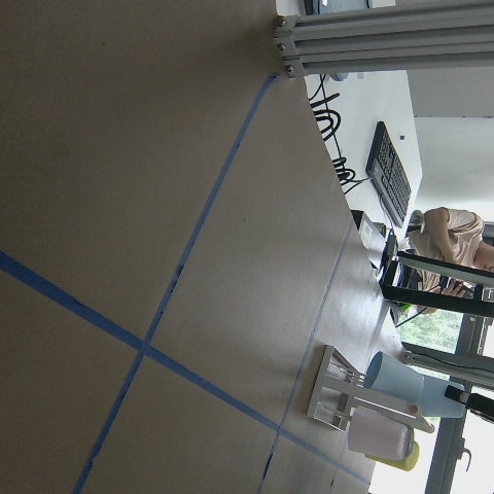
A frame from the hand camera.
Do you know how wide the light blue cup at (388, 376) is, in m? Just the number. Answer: 0.058
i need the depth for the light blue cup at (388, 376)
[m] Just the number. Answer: 0.813
